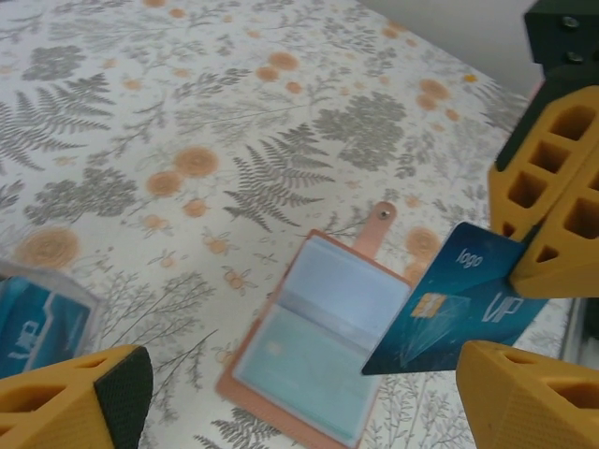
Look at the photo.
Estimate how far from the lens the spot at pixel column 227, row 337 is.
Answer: roughly 27.3 centimetres
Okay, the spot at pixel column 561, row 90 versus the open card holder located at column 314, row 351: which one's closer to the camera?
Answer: the spot at pixel column 561, row 90
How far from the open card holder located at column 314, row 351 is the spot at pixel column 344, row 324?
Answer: roughly 3.4 centimetres
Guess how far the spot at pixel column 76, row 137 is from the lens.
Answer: roughly 34.6 centimetres
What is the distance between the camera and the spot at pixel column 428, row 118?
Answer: roughly 48.4 centimetres
